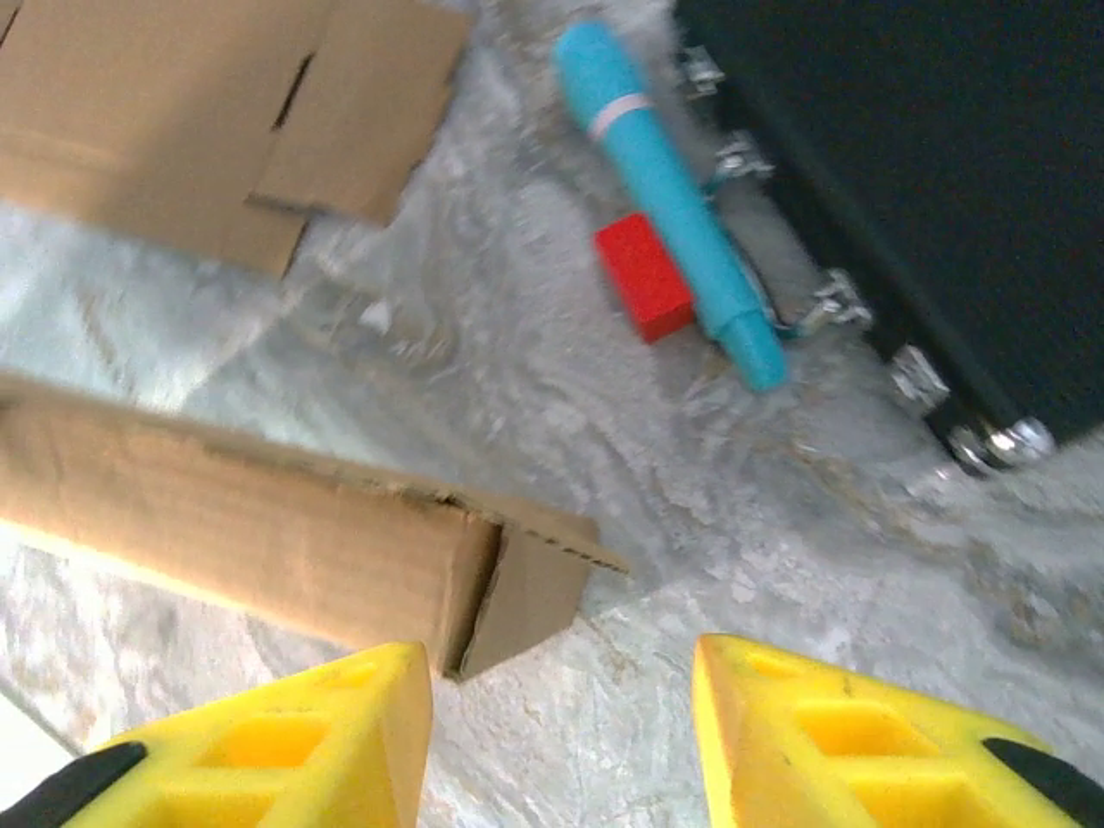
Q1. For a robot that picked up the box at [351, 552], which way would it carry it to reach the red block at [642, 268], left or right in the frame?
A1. Right.

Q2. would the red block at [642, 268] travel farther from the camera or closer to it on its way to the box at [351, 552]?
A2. Closer.

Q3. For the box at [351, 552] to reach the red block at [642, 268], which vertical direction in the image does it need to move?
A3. Up.

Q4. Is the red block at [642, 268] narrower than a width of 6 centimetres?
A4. Yes.

